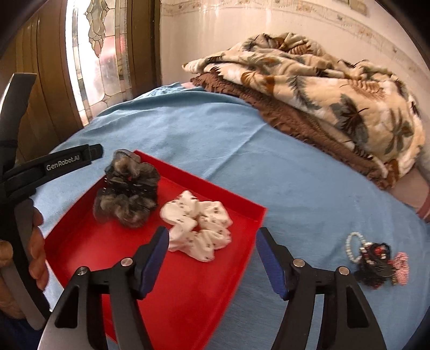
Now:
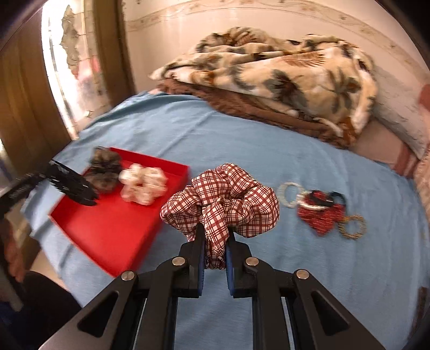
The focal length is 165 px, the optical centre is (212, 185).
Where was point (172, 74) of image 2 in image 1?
[216, 69]
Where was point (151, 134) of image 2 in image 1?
[193, 139]
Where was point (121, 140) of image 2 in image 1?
[150, 140]
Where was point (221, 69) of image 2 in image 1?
[282, 77]
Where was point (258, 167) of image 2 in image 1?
[327, 212]
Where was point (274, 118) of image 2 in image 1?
[331, 147]
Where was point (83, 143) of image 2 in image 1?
[96, 135]
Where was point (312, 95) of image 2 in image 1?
[374, 132]
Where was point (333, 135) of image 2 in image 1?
[380, 175]
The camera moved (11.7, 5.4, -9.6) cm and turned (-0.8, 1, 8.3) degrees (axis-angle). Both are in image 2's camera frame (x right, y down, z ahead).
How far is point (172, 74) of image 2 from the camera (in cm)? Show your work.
Match in image 1: (216, 69)
Lens distortion: too large to triangulate
Depth by eye ≈ 59.7 cm
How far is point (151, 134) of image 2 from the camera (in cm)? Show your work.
Match in image 1: (193, 139)
Lens distortion: too large to triangulate
Depth by eye ≈ 45.9 cm
